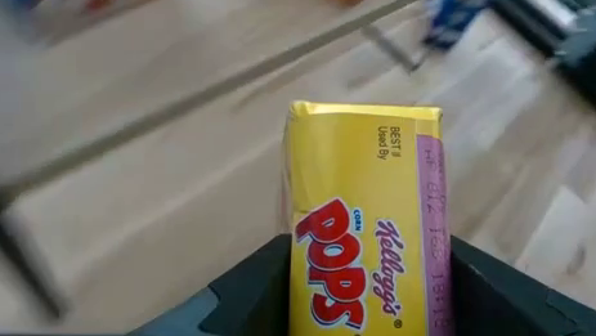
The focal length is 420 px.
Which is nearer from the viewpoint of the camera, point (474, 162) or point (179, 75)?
point (179, 75)

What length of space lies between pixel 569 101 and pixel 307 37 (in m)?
0.490

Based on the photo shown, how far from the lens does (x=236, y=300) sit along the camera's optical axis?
0.227 ft

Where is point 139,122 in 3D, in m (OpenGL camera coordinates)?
(-0.060, 0.017, -0.164)

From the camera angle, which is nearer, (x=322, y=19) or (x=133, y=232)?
(x=322, y=19)

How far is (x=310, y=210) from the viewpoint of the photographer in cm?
8.6

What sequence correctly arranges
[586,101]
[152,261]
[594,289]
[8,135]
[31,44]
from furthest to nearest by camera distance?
[586,101]
[594,289]
[152,261]
[31,44]
[8,135]

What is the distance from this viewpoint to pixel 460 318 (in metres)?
0.086

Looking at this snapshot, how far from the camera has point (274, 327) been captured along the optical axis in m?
0.081

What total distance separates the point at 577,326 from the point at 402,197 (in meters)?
0.038

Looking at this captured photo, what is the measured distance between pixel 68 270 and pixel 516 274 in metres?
0.265

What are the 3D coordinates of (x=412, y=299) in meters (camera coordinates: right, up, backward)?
(0.022, -0.025, -0.077)

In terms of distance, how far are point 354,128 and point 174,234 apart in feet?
0.764

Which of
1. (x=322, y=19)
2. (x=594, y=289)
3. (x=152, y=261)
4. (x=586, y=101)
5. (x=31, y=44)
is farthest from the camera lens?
(x=586, y=101)

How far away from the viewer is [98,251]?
275 millimetres

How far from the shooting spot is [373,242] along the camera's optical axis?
0.081 meters

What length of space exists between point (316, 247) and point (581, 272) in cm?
41.5

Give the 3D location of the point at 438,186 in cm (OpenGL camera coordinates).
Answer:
(3.0, -0.4, -8.8)

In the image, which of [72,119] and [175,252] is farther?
[175,252]

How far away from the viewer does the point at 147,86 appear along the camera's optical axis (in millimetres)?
170

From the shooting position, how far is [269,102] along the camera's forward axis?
1.260 feet

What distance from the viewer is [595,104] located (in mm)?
557

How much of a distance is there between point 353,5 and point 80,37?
142 mm
